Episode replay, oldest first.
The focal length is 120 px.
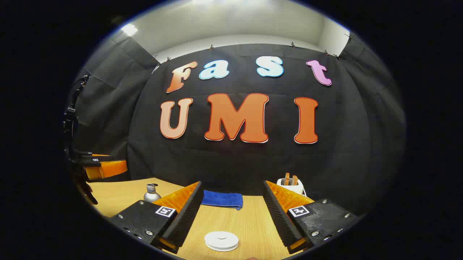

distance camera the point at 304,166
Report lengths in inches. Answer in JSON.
{"result_in": 21.6}
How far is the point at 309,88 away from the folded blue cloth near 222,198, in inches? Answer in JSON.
{"result_in": 36.1}
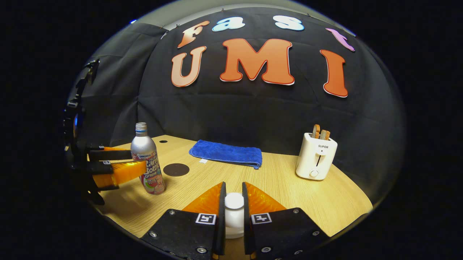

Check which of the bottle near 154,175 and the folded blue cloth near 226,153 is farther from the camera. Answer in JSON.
{"result": "folded blue cloth"}
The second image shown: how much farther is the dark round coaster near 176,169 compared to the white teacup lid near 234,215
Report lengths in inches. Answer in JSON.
{"result_in": 10.9}
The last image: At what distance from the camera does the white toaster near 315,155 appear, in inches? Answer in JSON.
{"result_in": 11.7}
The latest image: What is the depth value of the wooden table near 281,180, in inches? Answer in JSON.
{"result_in": 13.4}
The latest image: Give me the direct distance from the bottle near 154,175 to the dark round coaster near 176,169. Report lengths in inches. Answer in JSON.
{"result_in": 6.4}
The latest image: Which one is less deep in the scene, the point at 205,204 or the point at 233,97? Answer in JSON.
{"result": "point at 205,204"}
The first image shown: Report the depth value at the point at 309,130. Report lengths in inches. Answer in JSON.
{"result_in": 21.3}
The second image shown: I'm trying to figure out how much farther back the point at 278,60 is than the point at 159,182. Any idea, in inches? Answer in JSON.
{"result_in": 7.6}
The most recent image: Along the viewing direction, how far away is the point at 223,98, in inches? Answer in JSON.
{"result_in": 22.7}
